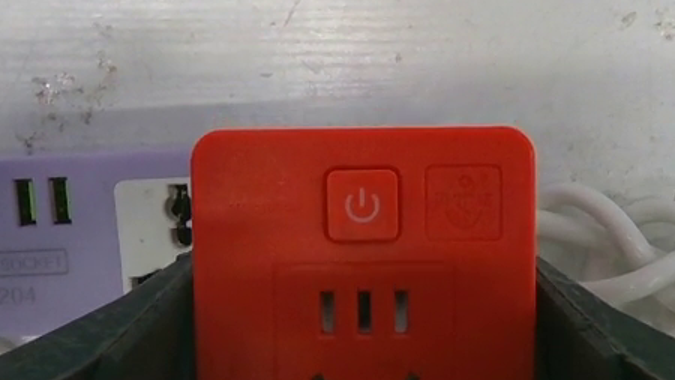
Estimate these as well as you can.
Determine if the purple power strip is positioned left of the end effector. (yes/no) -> yes
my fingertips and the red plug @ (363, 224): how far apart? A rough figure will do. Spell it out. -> two inches
